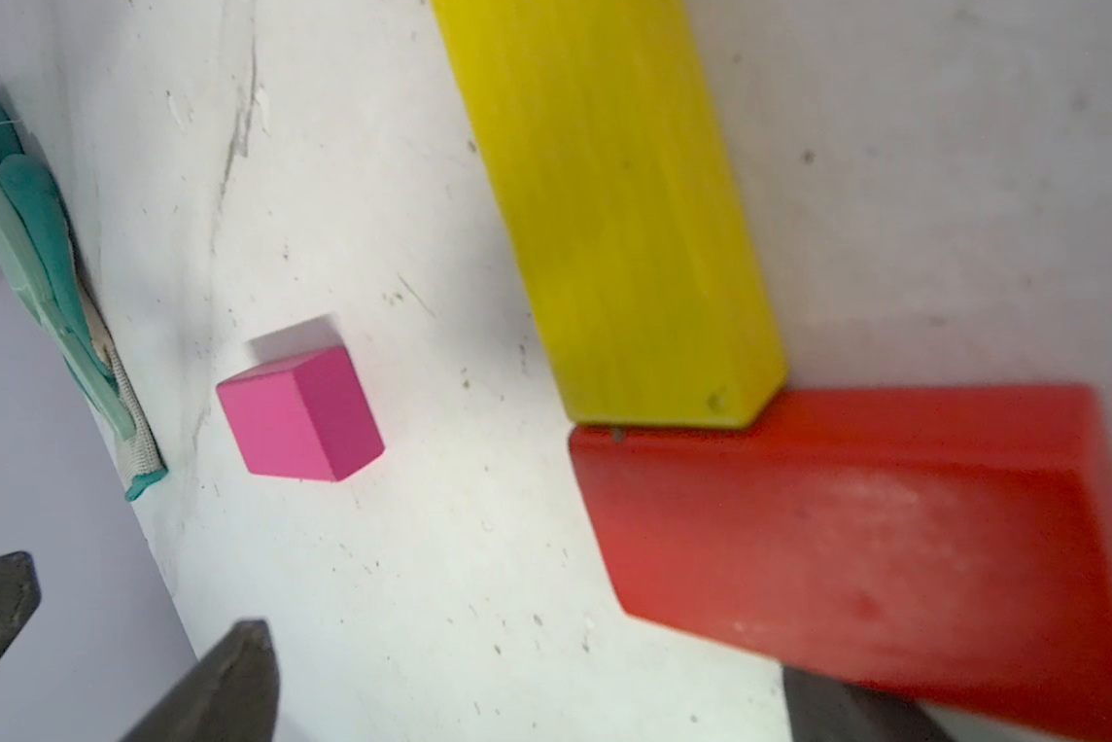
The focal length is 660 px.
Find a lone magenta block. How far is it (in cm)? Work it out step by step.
Pixel: (302, 415)
Endpoints: (277, 360), (325, 481)
Apparent span = √((325 − 277)² + (481 − 360)²) = 130 px
True span ≈ 3.0 cm
Depth = focal length × true span / apparent span = 660 × 3.0 / 130 = 15.2 cm
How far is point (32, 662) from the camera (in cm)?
46.2
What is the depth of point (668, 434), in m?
0.086
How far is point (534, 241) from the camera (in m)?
0.090
